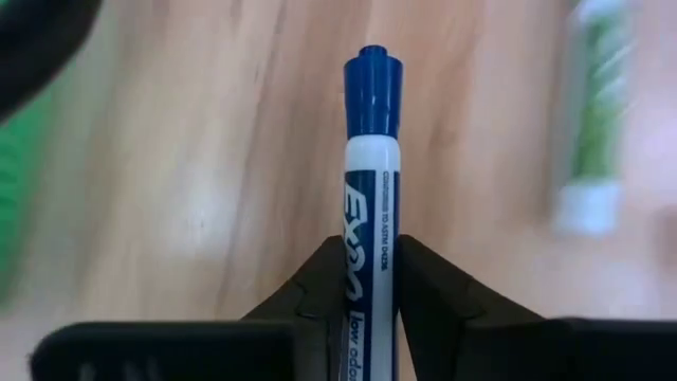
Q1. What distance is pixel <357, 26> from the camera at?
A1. Around 130mm.

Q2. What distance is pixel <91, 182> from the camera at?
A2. Around 116mm.

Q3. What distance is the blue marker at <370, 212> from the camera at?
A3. Around 88mm.

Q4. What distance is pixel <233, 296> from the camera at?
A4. Around 118mm.

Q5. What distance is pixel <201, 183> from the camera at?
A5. Around 120mm.

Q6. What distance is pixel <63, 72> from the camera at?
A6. Around 118mm.

